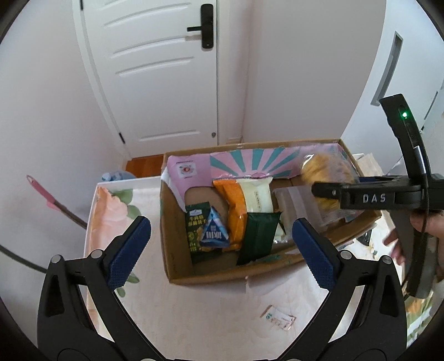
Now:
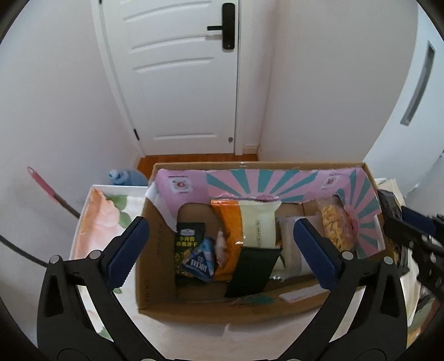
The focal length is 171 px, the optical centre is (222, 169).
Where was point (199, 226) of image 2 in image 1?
[205, 205]
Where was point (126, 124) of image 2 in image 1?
[110, 129]
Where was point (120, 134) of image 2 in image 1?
[106, 139]
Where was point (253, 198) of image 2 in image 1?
[248, 176]
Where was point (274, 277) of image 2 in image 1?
[276, 241]
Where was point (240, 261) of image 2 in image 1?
[247, 226]
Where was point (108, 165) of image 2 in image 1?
[97, 171]
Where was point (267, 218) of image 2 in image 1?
[263, 189]
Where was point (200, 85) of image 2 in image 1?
[181, 84]
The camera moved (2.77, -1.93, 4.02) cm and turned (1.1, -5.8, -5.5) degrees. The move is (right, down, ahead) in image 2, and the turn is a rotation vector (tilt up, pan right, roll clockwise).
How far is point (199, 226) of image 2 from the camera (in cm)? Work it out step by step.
Same point in image 1: (205, 205)
Lens distortion: small
Without the rotation = (205, 205) rotated by (-1.1, 5.8, 5.5) degrees = (219, 207)
Disparity in x = 219 − 199 = 20 px
Pixels from centre = 219 − 222 = -3 px
Depth = (focal length × move right − pixels from centre × move ahead) / disparity = (171 × 2.77 − (-3) × 4.02) / 20 = (473.67 − (-12.06)) / 20 = 485.73 / 20 = 24.3 cm
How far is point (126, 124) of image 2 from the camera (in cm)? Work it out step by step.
Same point in image 1: (110, 129)
Lens distortion: too large to triangulate
Depth ≈ 108.0 cm
